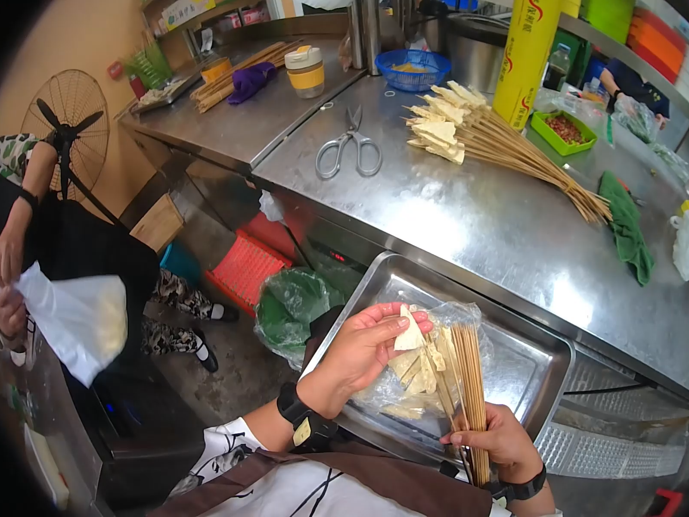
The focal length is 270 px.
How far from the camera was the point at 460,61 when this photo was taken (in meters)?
0.489

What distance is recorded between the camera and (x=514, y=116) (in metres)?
0.393

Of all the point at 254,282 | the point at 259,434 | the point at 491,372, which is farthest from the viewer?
the point at 254,282

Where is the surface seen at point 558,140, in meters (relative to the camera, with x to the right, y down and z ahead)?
(0.439, -0.245, 0.375)

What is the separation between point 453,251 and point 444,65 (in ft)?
1.857

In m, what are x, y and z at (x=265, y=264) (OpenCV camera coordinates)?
(-0.289, 0.023, 0.940)

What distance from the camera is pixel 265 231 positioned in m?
0.950

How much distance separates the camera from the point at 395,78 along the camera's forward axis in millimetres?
517

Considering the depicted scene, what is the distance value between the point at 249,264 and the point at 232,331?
1.416ft

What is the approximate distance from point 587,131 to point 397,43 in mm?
627

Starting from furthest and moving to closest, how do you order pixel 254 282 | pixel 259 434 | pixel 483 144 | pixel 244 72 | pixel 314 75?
pixel 254 282, pixel 244 72, pixel 314 75, pixel 483 144, pixel 259 434

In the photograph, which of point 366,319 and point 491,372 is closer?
point 366,319

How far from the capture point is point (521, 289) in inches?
11.57

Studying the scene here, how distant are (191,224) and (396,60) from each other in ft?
4.708

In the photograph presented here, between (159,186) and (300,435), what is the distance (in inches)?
75.47

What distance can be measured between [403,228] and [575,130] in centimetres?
54.9

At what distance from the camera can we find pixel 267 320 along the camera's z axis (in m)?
0.850

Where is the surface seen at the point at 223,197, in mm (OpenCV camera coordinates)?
(-587, -284, 1156)

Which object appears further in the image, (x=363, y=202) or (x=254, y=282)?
(x=254, y=282)

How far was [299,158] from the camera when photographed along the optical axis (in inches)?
18.31

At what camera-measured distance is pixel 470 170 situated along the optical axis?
393 mm

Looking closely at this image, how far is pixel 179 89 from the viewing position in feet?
2.502

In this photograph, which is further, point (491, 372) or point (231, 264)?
point (231, 264)
